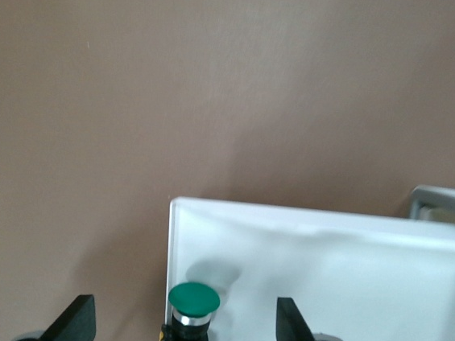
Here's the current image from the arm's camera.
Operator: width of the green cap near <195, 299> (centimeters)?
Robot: That'd be about 4 cm.
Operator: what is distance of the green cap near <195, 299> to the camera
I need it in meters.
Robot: I'd say 0.26 m.
